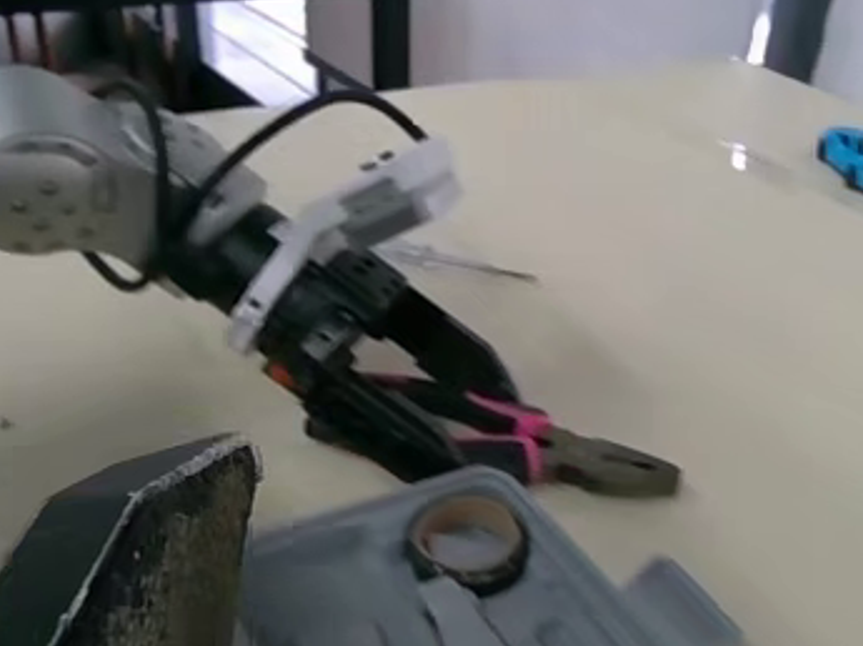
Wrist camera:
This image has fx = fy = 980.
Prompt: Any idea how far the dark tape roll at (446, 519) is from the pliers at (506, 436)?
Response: Best guess: 57 mm.

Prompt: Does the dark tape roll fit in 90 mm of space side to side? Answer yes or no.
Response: yes

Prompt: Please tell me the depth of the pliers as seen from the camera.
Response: 400 mm from the camera.

